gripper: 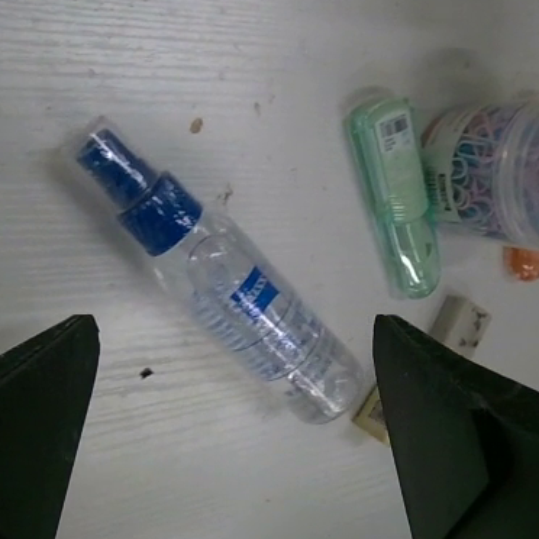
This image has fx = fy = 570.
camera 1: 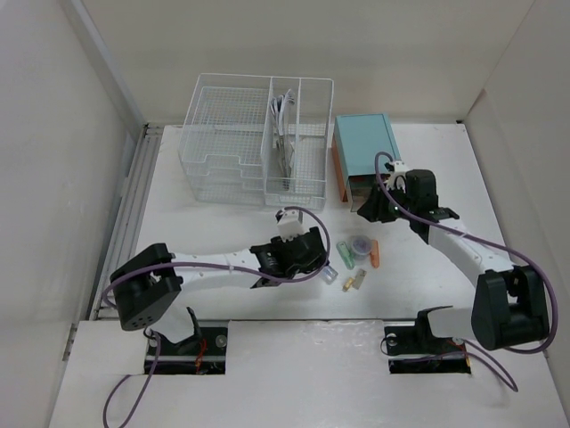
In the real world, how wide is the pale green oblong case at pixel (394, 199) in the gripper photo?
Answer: 2.4cm
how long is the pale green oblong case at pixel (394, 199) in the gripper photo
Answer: 8.5cm
